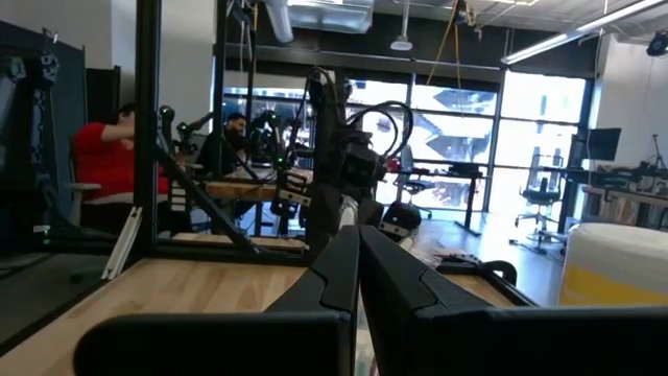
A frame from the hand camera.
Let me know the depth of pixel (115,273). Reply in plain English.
That's 2.0ft.
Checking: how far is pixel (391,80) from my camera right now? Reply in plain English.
Pixel (391,80) sits about 14.5ft away.
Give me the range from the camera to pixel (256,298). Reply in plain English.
That's 1.9ft.
